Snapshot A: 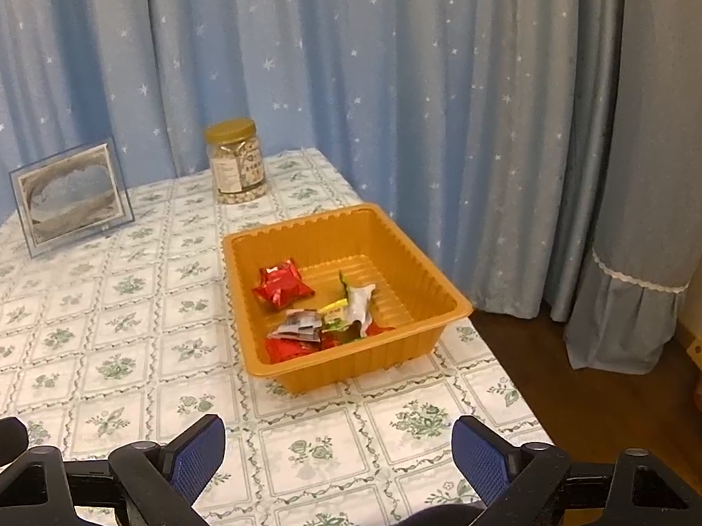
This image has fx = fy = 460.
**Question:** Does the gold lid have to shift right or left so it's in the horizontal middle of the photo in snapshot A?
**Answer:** right

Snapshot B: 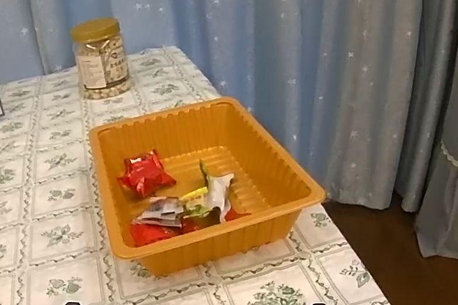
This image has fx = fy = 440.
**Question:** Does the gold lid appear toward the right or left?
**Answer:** left

